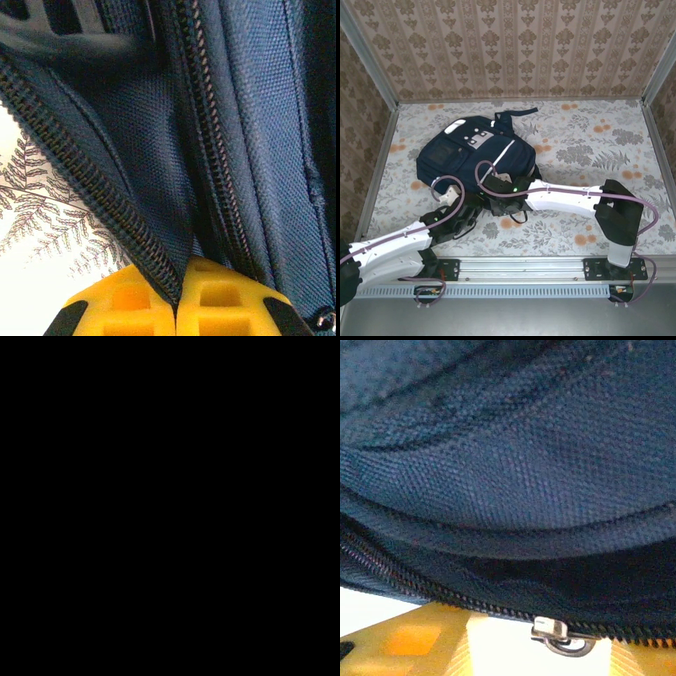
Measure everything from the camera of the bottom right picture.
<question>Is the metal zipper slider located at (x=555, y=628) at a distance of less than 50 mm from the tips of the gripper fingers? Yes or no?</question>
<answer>Yes</answer>
